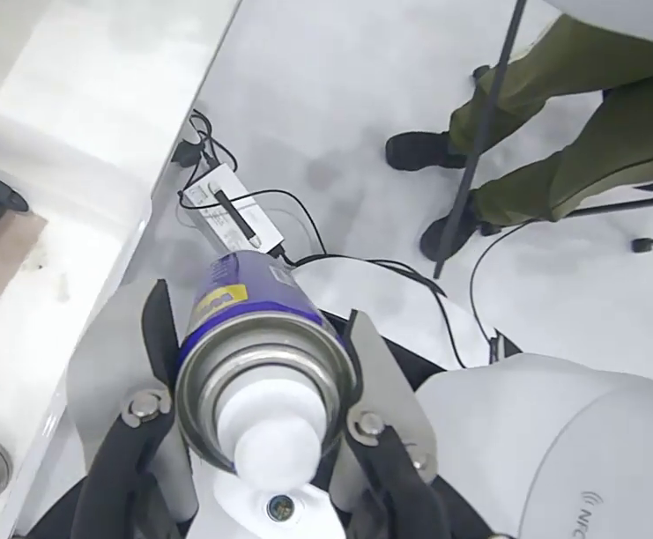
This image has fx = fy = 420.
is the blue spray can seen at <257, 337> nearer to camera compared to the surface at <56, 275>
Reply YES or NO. YES
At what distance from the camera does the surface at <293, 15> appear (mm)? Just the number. 1260
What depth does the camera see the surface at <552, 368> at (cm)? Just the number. 34.4
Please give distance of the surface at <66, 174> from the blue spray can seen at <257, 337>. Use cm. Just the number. 26.9
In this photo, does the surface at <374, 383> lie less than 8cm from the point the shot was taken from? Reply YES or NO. NO
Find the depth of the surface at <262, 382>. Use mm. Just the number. 91
